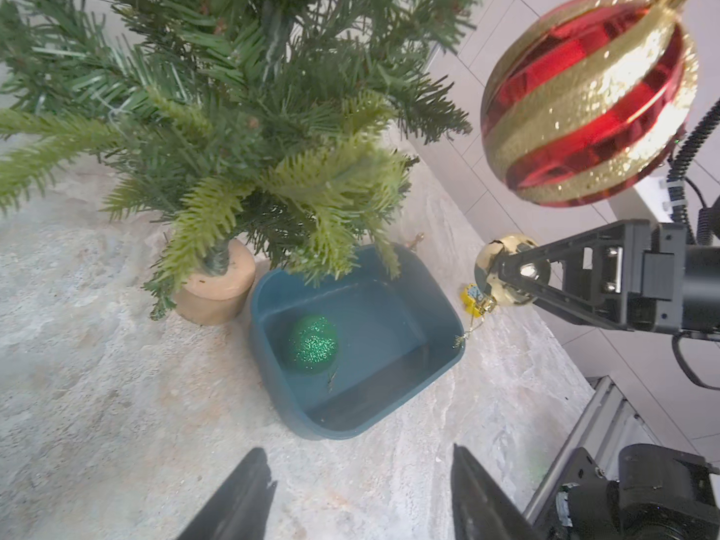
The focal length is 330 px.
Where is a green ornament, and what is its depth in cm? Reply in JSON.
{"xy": [314, 344], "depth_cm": 33.7}
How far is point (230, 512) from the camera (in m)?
0.067
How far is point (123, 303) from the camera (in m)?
0.301
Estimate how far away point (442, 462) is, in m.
0.366
